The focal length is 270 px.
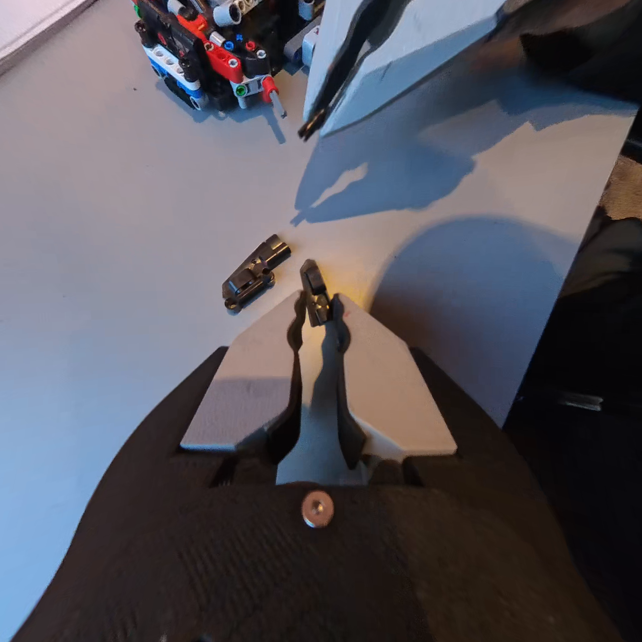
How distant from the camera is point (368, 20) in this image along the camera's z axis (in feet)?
0.319

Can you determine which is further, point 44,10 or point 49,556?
point 44,10

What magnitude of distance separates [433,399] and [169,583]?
67 millimetres

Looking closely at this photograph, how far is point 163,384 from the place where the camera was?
0.469ft

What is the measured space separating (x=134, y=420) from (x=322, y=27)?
0.191 meters

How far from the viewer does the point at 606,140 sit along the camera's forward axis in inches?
7.31

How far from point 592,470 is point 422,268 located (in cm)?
14.3

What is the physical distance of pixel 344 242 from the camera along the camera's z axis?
163 millimetres

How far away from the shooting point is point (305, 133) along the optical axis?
0.111 m

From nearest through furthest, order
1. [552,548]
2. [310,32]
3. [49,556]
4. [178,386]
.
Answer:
[552,548]
[178,386]
[49,556]
[310,32]

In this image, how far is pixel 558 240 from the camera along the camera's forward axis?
17.1 centimetres

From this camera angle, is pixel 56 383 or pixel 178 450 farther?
pixel 56 383

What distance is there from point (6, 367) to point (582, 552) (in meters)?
0.311

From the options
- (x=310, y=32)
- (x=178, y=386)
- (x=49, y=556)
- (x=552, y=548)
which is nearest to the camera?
(x=552, y=548)

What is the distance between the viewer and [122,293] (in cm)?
14.9

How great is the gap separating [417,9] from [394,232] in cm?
9.2

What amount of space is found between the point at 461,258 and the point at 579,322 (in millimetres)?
123

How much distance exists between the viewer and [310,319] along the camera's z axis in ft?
0.494

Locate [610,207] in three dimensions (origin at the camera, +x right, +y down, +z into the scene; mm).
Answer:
(1038, -405, 967)

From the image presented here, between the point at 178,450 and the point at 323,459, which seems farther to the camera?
the point at 323,459

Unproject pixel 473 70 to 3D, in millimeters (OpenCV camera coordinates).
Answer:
(107, -174, 188)

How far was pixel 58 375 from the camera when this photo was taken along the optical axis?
140 millimetres

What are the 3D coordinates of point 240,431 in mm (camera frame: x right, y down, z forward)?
(-20, 28, 67)
